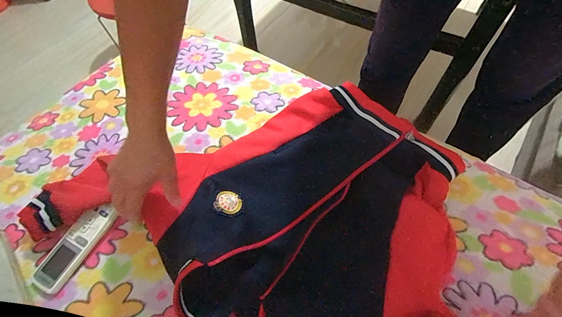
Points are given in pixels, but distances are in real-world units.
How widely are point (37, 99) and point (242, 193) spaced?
130.2 centimetres

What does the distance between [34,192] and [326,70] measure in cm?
113.2

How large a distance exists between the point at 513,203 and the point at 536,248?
0.222ft

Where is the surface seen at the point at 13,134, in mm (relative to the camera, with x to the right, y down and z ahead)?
(-549, -50, 570)

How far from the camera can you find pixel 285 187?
467 mm

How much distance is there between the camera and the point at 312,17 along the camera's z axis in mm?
1391

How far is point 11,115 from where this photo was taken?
3.932ft

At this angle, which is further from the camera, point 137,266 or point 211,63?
point 211,63

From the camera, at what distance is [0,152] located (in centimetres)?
54.0

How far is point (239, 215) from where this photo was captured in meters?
0.443

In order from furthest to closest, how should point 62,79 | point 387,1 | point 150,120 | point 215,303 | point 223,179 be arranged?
1. point 62,79
2. point 387,1
3. point 223,179
4. point 215,303
5. point 150,120

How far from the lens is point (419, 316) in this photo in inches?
13.90

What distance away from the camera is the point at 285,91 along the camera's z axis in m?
0.586

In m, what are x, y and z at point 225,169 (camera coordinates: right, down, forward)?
(-0.096, 0.019, 0.479)

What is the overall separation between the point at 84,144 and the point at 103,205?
0.564ft

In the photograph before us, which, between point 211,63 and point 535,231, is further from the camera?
point 211,63

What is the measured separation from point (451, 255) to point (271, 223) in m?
0.251

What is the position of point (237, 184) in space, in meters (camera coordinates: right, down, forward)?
(-0.073, 0.043, 0.464)

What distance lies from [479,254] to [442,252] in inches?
3.36

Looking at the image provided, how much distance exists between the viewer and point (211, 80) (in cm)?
61.9

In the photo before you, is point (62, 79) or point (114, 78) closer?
point (114, 78)

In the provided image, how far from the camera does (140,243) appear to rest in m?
0.434

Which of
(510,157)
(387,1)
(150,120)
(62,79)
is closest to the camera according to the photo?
(150,120)
